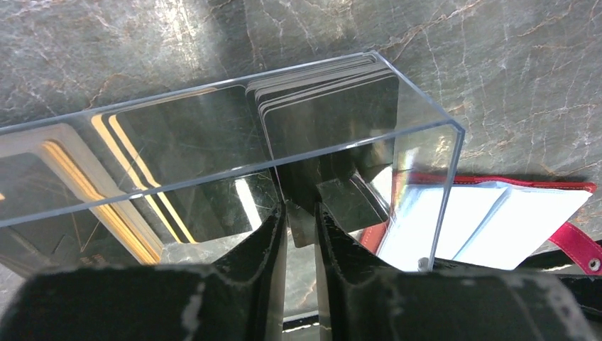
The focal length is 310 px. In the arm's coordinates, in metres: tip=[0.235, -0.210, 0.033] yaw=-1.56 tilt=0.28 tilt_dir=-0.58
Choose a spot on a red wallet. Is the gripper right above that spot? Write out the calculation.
Red wallet: at (573, 241)
Going straight down, the gripper lands at: (298, 196)
Offset right in the picture: about 0.211 m
Offset up in the picture: about -0.079 m
Picture right, in the arm's axes = (cos(yaw), sin(yaw)) = (cos(-1.56), sin(-1.56)) = (0.011, -1.000)
Picture up, in the arm's axes = (-sin(yaw), cos(yaw)) = (1.000, 0.011)
Move = offset right * picture right + offset up * picture up = 0.211 * (0.011, -1.000) + (-0.079) * (1.000, 0.011) = (-0.077, -0.212) m
New position = tip + move = (0.235, -0.210) + (-0.077, -0.212) = (0.158, -0.422) m
Distance to move = sqrt((-0.077)^2 + (-0.212)^2) = 0.226 m
Lined up (within 0.02 m)? 0.226 >= 0.02, so no
